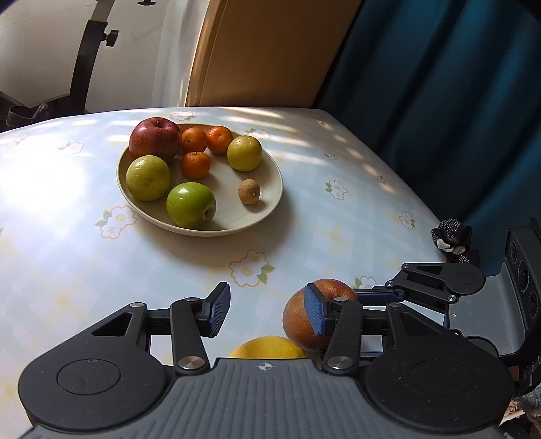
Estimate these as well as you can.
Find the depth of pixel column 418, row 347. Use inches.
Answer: Looks like 2.4 inches.
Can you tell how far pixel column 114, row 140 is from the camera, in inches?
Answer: 11.9 inches or so.
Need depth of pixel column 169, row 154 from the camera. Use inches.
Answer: That's 10.3 inches.
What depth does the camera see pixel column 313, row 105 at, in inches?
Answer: Looks like 25.0 inches.
